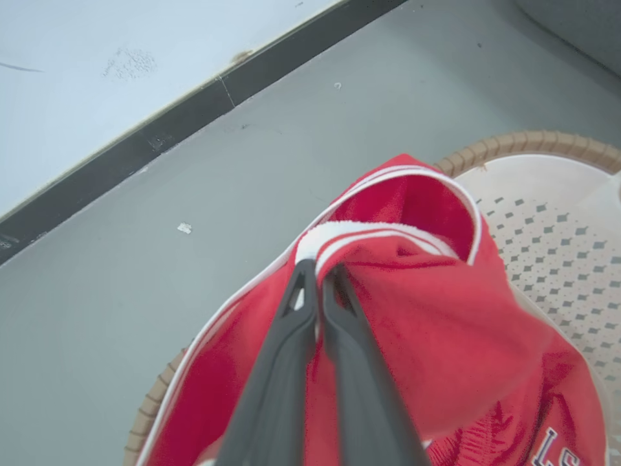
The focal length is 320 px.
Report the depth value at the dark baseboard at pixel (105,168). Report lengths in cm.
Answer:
36.8 centimeters
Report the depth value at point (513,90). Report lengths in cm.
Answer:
35.0 centimeters
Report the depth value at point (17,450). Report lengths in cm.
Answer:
29.0 centimeters
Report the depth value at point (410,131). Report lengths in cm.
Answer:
35.3 centimeters
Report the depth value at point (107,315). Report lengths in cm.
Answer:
32.8 centimeters
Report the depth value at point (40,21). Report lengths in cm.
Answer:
24.5 centimeters
